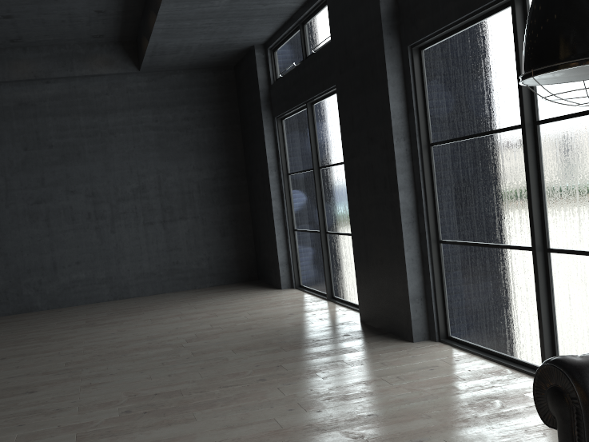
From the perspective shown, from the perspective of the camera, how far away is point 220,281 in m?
12.5

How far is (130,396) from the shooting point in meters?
5.71

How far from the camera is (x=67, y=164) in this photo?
38.7 ft

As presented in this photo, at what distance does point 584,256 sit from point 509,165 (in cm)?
97

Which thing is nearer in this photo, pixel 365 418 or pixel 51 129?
pixel 365 418

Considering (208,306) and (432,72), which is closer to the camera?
(432,72)

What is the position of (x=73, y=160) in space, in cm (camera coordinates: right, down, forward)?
(-371, -102, 1183)

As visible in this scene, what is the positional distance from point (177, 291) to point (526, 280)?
8.06 m

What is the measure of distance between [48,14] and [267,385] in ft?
22.2

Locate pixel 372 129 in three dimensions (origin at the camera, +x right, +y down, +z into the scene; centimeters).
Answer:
(75, -89, 693)

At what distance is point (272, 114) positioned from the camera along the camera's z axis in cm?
1107

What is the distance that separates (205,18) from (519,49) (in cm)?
514

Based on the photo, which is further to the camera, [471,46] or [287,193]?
[287,193]

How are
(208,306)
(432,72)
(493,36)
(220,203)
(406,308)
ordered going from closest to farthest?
(493,36), (432,72), (406,308), (208,306), (220,203)

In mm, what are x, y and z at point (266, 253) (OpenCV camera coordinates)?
(-471, 551, 11861)

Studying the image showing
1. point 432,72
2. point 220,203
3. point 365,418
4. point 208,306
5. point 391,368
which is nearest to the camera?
point 365,418

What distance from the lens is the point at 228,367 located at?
20.9ft

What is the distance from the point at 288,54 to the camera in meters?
10.3

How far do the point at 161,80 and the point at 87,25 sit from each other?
6.15ft

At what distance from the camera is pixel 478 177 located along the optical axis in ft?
18.7

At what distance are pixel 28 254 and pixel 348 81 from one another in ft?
22.5

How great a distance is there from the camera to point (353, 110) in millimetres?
7350

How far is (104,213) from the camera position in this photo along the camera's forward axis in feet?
39.3
